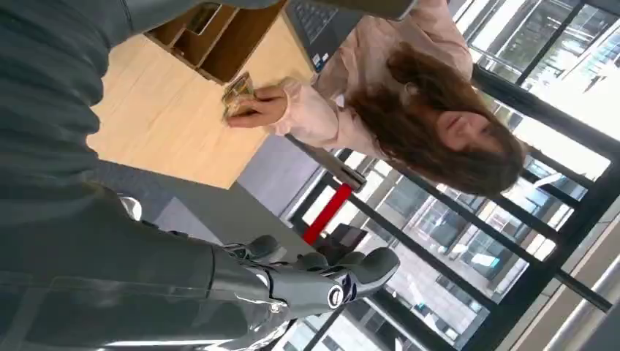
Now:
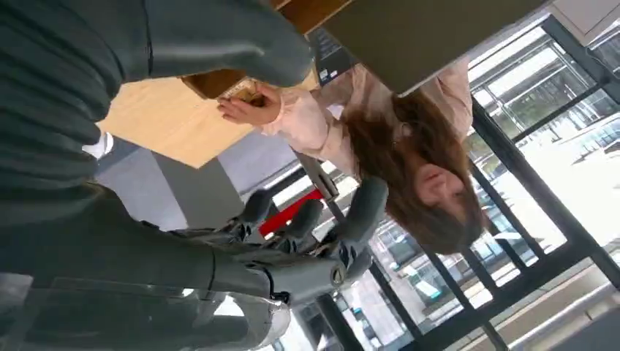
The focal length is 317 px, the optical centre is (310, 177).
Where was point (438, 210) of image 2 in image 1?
[470, 151]
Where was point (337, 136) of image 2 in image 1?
[347, 119]
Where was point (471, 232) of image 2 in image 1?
[512, 162]
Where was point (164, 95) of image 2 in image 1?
[180, 116]
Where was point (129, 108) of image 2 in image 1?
[152, 138]
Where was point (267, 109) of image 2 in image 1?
[275, 103]
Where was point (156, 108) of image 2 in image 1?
[176, 132]
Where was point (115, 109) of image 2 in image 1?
[138, 145]
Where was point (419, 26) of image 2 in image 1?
out of view
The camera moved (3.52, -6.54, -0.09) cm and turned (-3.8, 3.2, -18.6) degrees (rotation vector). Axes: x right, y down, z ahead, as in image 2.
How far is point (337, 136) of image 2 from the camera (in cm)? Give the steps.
Same point in image 1: (347, 119)
Lens distortion: small
Corrected for the turn = (347, 119) rotated by (3.8, -3.2, 18.6) degrees = (350, 110)
Shift in y = 110 - 136 = -26 px
Pixels from centre = 110 - 177 = -67 px
Depth = (focal length * move down - pixels from centre * move ahead) / shift = (317 * (-6.54) - (-67) * (-0.09)) / (-26) = (-2073.18 - 6.03) / (-26) = -2079.21 / (-26) = 80.0 cm
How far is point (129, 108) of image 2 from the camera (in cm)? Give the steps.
Same point in image 1: (152, 138)
Lens distortion: small
Corrected for the turn = (152, 138) rotated by (3.8, -3.2, 18.6) degrees = (152, 62)
Shift in y = 62 - 108 = -46 px
Pixels from centre = 62 - 177 = -115 px
Depth = (focal length * move down - pixels from centre * move ahead) / shift = (317 * (-6.54) - (-115) * (-0.09)) / (-46) = (-2073.18 - 10.35) / (-46) = -2083.53 / (-46) = 45.3 cm
